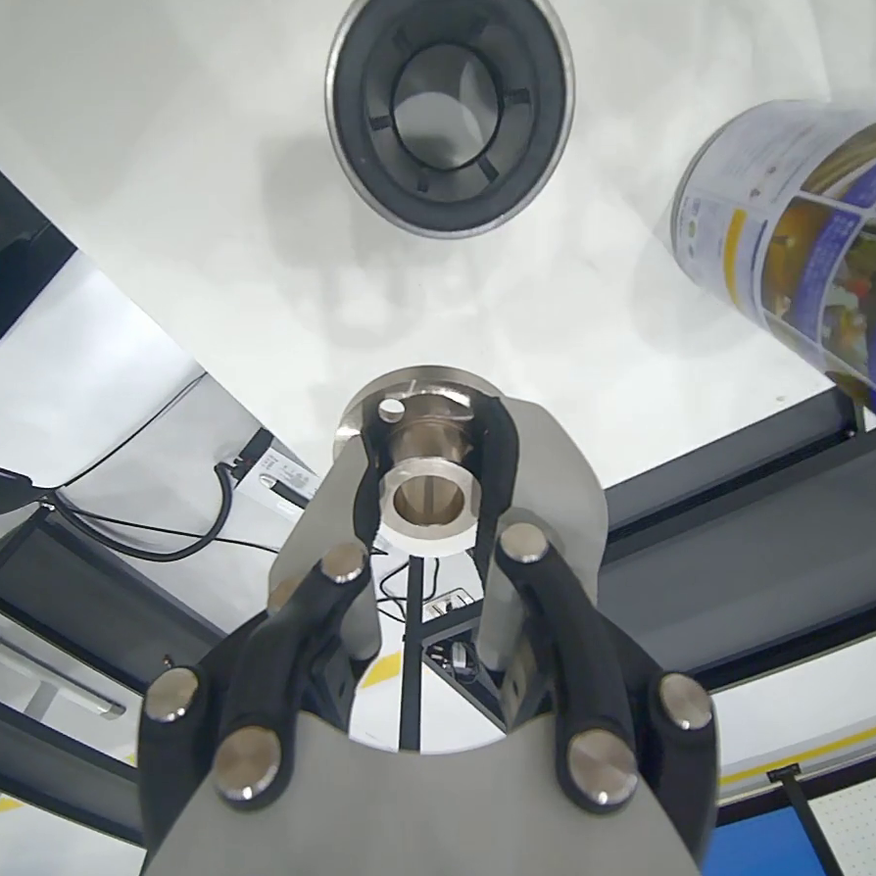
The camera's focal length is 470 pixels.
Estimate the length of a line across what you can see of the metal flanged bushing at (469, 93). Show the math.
Real size ≈ 5.1 cm
Opposite edges: (325, 93), (573, 93)
Size in the image = 573 - 325 = 248 px
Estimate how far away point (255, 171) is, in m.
0.160
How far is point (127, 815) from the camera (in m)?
1.024
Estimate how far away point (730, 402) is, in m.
0.211
